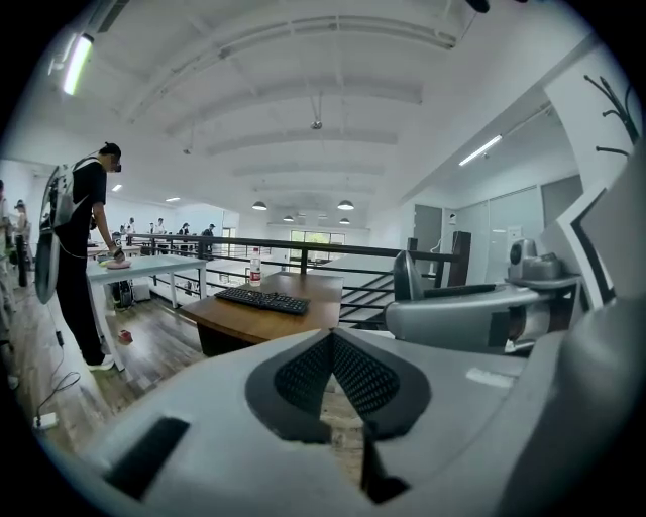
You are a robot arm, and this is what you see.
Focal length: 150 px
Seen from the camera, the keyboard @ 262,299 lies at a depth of 60.4 cm.
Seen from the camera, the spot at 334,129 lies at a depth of 288.2 cm.
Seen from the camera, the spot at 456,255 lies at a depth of 131.7 cm.
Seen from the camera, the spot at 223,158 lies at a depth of 360.4 cm.
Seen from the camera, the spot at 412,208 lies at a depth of 365.0 cm.
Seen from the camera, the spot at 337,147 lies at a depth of 349.9 cm.
